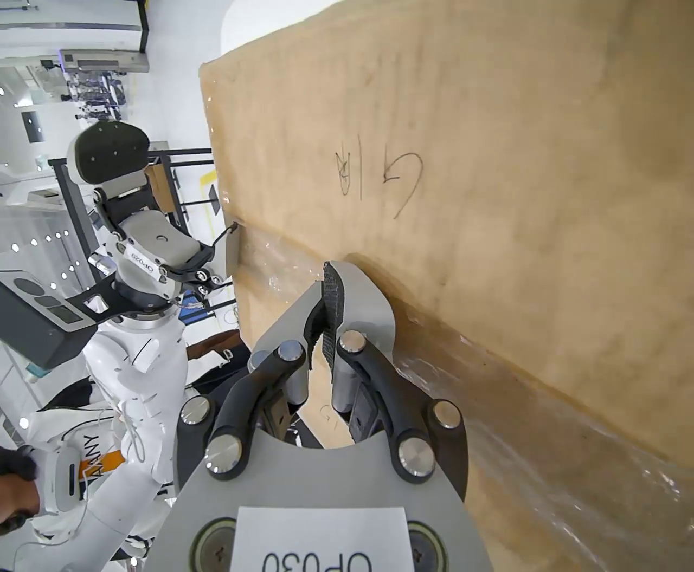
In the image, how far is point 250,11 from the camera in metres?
0.354

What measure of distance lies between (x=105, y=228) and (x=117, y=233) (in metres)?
0.011

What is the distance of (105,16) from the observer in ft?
8.173

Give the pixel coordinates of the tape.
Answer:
(514,434)

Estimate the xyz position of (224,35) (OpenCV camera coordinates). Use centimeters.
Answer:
(-18.4, -42.9, 43.4)

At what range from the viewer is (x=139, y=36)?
2.767m

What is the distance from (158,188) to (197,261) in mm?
1061

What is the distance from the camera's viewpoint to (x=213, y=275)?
0.709 feet

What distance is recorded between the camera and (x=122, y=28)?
259.8 cm

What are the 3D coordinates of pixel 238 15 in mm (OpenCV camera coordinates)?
(-141, -410, 380)

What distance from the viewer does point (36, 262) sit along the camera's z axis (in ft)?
15.022

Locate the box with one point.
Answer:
[488, 189]

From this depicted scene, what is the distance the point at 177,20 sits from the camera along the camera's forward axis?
2.110m

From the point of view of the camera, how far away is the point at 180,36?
84.44 inches

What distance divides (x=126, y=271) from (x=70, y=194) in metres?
1.033
